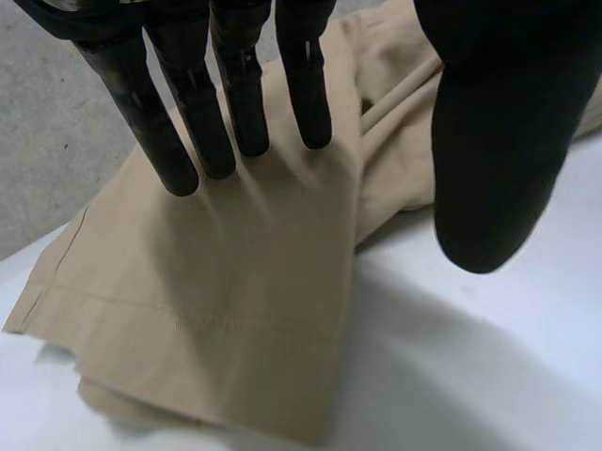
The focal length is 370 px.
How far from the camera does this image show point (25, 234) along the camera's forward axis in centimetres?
57.7

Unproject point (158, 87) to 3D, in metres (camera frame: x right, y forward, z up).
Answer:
(-0.237, 0.608, 0.234)

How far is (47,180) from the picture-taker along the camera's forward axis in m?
0.57

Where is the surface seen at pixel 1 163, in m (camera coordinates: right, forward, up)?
(-0.444, 0.540, 0.096)

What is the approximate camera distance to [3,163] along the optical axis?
541mm

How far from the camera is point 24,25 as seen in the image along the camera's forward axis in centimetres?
51.4

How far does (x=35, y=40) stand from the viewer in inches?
20.58

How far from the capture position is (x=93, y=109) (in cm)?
57.8

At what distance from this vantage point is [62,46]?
539mm

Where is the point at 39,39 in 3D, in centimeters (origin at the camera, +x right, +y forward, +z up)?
(-37.5, 52.5, 27.1)

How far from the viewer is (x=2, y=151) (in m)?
0.54

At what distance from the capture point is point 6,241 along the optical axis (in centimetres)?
56.8
